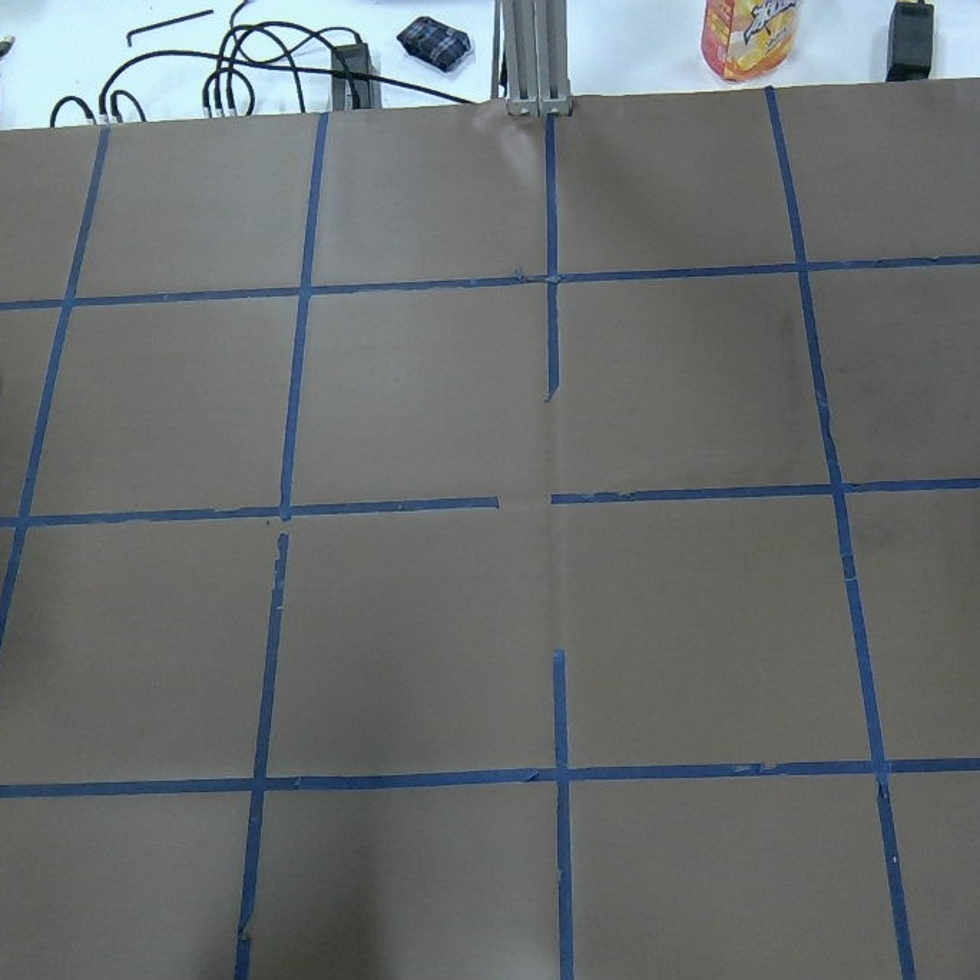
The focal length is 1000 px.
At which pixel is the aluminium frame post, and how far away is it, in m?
(536, 32), 0.975 m
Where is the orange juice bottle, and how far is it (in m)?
(740, 39), 1.160 m
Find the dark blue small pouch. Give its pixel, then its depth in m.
(442, 45), 1.204 m
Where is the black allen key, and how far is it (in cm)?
(194, 16), 128.2 cm
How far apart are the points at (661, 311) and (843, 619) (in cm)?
33.7
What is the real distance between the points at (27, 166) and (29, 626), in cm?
53.8
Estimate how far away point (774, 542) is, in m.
0.861
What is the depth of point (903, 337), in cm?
93.8
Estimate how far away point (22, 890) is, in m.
0.772
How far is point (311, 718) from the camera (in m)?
0.815
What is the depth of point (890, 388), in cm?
91.1
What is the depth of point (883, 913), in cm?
73.4
